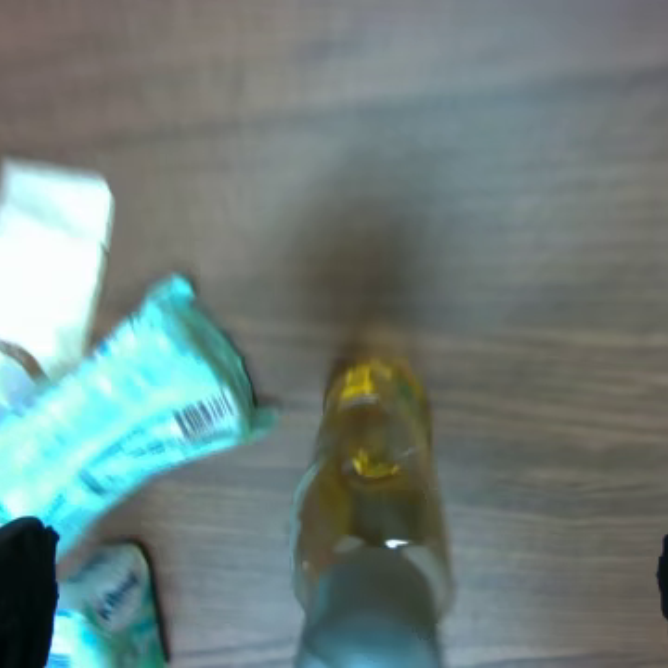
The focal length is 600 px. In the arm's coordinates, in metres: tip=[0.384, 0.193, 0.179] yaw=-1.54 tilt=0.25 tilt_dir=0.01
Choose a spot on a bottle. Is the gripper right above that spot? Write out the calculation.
Bottle: at (373, 501)
Where the gripper would land: (372, 336)
Gap right in the picture ≈ 0.000 m
Gap up in the picture ≈ -0.021 m
Picture right, in the arm's axes = (cos(yaw), sin(yaw)) = (cos(-1.54), sin(-1.54)) = (0.031, -1.000)
Picture up, in the arm's axes = (-sin(yaw), cos(yaw)) = (1.000, 0.031)
Move = gap right × picture right + gap up × picture up = 0.000 × (0.031, -1.000) + (-0.021) × (1.000, 0.031) = (-0.021, -0.001) m
New position = tip + move = (0.384, 0.193) + (-0.021, -0.001) = (0.363, 0.192) m
Length of the move = √((-0.021)² + (-0.001)²) = 0.021 m
Lined up (within 0.02 m)? 0.021 ≥ 0.02, so no
